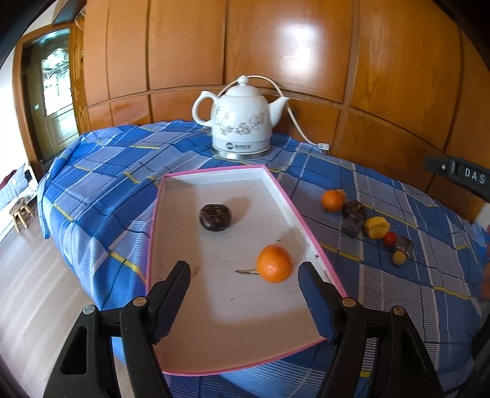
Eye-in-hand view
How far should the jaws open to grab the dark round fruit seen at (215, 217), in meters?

0.041 meters.

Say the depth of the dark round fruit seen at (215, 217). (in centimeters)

23.7 centimeters.

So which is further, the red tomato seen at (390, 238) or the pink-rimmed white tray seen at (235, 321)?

The red tomato.

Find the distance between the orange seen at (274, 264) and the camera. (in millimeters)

176 millimeters.

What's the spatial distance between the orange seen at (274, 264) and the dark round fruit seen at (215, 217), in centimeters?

10.1 centimeters.

